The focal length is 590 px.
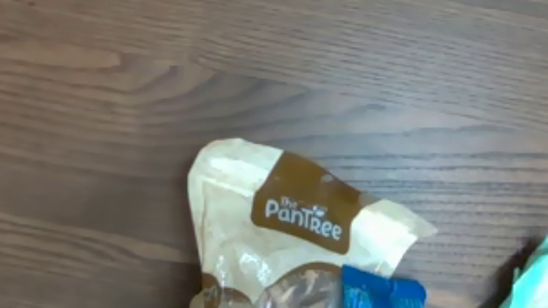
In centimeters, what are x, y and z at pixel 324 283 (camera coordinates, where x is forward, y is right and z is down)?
(37.4, 3.2, 8.2)

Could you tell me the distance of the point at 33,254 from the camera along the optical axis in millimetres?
410

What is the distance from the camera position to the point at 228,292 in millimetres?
346

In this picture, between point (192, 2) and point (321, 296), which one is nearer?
point (321, 296)

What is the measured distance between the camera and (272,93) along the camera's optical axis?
41.5cm

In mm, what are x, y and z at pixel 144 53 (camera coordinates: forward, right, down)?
(417, -90, -70)

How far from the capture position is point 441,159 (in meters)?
0.412

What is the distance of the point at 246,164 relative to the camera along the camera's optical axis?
0.379 meters

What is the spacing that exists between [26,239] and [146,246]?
8.3 cm

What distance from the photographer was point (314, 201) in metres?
0.384

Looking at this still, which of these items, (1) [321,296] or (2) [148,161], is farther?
(2) [148,161]

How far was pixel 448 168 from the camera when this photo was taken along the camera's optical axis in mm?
412

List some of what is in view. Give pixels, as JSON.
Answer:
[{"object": "clear Pantree snack bag", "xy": [286, 276]}]

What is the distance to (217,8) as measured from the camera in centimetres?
41.9

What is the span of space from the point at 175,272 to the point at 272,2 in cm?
20.0

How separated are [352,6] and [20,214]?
0.273 m

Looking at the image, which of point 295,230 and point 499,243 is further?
point 499,243

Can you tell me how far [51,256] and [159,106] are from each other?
126 millimetres
